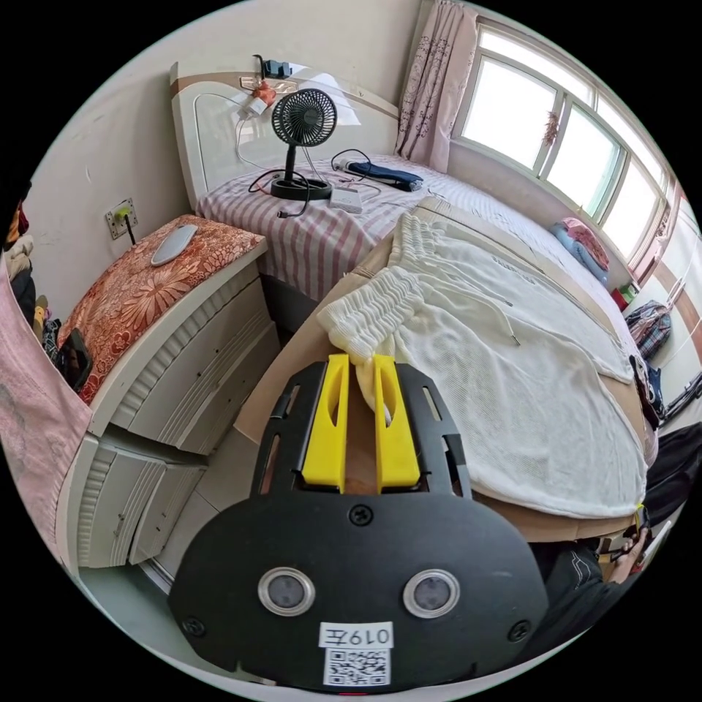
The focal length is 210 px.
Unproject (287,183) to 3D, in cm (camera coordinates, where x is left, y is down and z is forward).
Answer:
(23.8, -61.3, 56.0)

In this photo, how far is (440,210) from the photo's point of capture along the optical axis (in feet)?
2.29

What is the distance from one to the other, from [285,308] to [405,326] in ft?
2.26

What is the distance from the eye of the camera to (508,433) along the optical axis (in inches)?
8.76

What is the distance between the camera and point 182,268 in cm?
36.6

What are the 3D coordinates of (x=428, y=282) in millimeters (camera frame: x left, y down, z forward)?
(-128, -124, 327)

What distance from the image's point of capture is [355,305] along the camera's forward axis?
25.5cm

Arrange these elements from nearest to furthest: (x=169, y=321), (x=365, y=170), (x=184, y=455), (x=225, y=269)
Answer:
(x=169, y=321) < (x=225, y=269) < (x=184, y=455) < (x=365, y=170)

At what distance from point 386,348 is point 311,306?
0.59 meters

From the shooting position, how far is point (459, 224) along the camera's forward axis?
2.080 ft

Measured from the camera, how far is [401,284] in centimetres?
29.3

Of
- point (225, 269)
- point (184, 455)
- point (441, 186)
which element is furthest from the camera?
point (441, 186)

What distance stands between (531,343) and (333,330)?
0.39m

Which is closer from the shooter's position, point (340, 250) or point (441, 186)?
point (340, 250)

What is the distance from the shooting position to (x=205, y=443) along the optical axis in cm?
68.3

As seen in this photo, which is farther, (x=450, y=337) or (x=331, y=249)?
(x=331, y=249)

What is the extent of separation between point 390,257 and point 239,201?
1.952ft

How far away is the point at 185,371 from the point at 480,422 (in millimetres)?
699

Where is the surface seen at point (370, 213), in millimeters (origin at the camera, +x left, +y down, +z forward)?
(-53, -451, 564)

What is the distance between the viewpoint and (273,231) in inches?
20.04

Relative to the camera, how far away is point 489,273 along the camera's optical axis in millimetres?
439

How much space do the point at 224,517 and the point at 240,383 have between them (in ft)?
2.83

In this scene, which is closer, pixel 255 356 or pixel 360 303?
pixel 360 303
